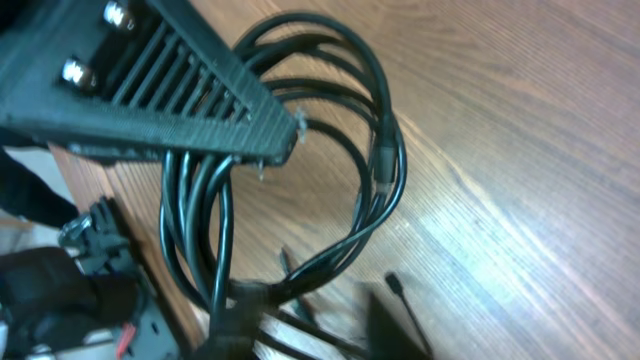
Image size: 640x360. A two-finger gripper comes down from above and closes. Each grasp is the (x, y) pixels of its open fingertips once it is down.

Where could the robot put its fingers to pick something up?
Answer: [[348, 61], [430, 196]]

